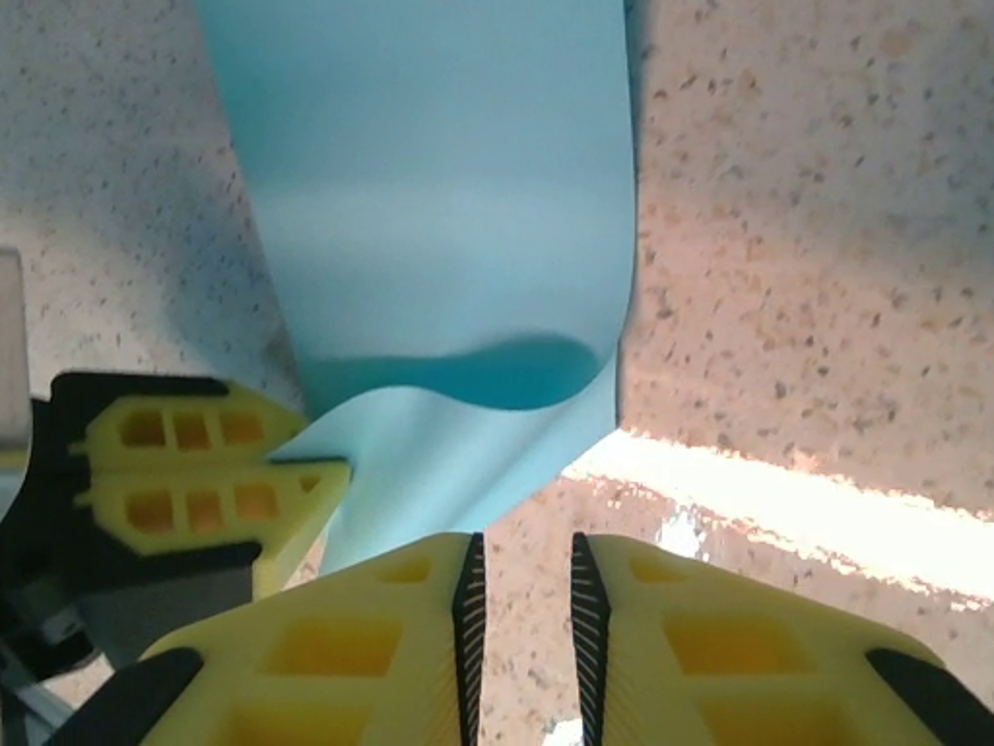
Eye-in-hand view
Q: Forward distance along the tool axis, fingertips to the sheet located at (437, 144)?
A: It's 10.1 centimeters.
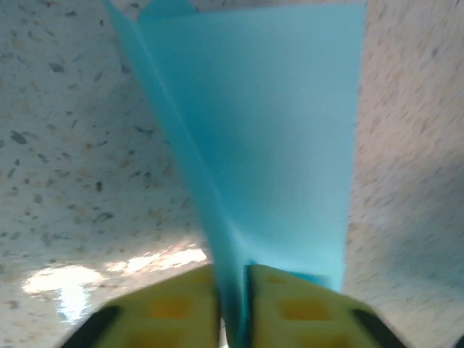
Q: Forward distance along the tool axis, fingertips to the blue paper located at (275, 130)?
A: It's 5.2 centimeters.
